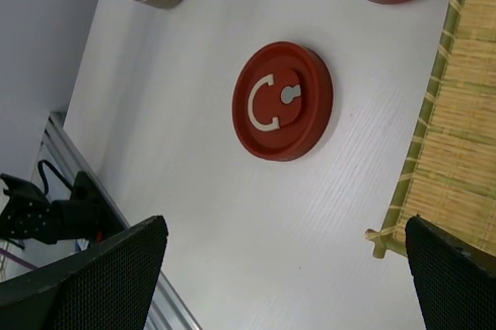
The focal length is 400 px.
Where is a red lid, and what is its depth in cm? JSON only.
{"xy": [283, 99], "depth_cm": 37.8}
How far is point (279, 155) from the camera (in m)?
0.378
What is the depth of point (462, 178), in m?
0.280
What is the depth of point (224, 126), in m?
0.459
